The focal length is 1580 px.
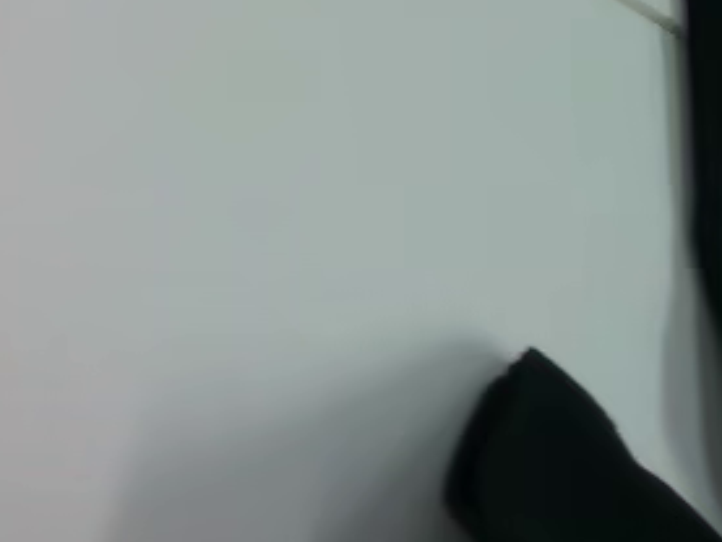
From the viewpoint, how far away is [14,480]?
21.1 centimetres

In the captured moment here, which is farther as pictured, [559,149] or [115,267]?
[559,149]

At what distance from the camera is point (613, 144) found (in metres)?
0.317

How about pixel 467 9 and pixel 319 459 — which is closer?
pixel 319 459

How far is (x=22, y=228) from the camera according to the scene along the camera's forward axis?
230mm

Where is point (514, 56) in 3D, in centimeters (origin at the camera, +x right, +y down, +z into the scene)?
(3.0, -4.3, 31.2)

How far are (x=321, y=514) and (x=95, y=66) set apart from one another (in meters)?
0.078

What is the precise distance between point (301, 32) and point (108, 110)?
47 mm

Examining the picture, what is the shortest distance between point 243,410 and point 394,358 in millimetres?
32

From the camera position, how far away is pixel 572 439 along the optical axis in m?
0.262

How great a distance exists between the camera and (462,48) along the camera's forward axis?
0.304m

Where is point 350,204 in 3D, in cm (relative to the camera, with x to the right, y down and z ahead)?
(-0.2, -1.1, 26.8)

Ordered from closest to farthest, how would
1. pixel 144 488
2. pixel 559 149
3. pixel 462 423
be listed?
pixel 144 488, pixel 462 423, pixel 559 149

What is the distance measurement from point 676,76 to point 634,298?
2.67 inches

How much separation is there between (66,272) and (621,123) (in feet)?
0.443

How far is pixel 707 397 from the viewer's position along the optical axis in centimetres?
29.6

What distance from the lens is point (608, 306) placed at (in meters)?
0.292

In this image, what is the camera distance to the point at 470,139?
0.293 m

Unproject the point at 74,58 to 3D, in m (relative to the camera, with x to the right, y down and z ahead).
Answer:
(-0.044, -0.033, 0.249)

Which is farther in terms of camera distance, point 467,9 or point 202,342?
point 467,9

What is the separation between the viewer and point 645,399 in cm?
28.6

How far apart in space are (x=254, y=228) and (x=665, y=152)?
109 millimetres

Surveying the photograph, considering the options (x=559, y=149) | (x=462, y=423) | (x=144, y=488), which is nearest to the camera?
(x=144, y=488)
